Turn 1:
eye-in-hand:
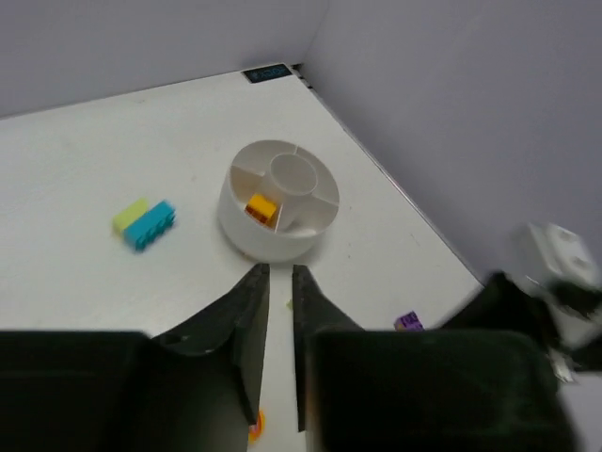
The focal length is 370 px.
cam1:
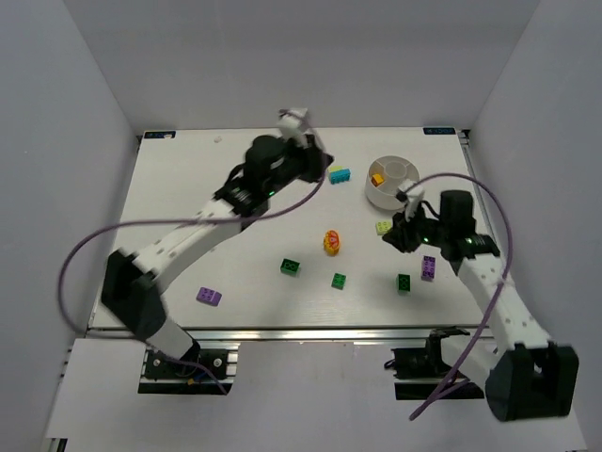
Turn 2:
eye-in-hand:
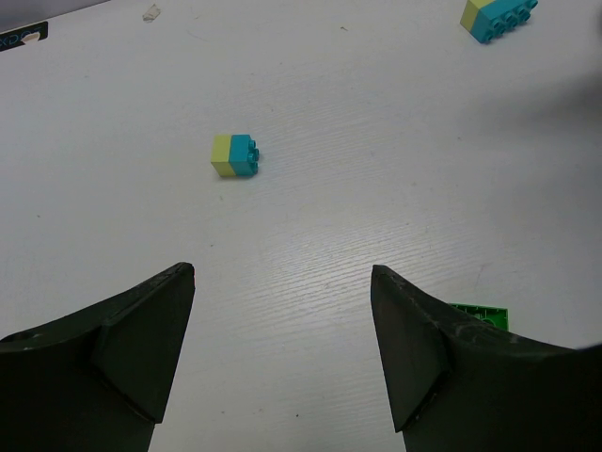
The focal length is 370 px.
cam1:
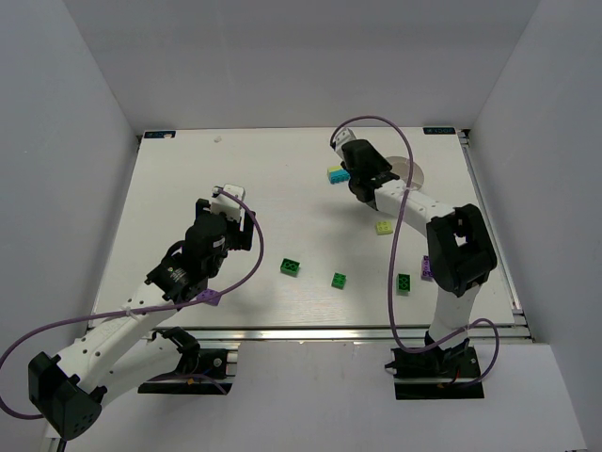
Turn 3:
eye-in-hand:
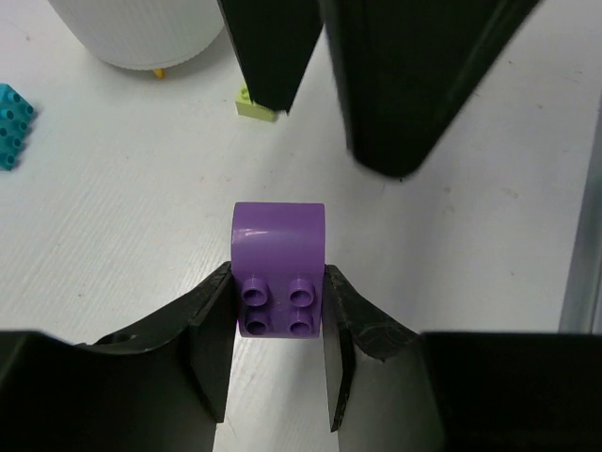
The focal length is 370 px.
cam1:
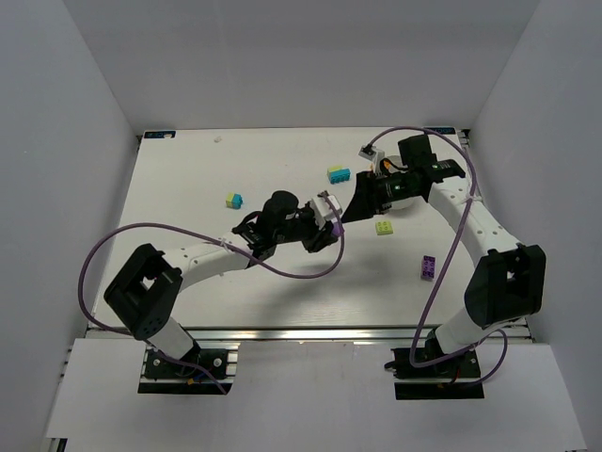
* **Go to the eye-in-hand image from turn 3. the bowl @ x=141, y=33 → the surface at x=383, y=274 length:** 25.9 centimetres.
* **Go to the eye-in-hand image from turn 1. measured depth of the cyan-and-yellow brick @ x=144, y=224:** 43.3 centimetres.
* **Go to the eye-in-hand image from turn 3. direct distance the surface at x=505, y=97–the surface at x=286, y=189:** 21.7 centimetres.
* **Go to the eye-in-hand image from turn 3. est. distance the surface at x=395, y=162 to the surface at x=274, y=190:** 24.5 centimetres.
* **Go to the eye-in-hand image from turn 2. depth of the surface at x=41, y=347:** 6.5 centimetres.
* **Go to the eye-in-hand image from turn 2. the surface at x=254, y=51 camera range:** 45.7 centimetres.
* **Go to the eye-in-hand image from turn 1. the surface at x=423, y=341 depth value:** 3.3 centimetres.
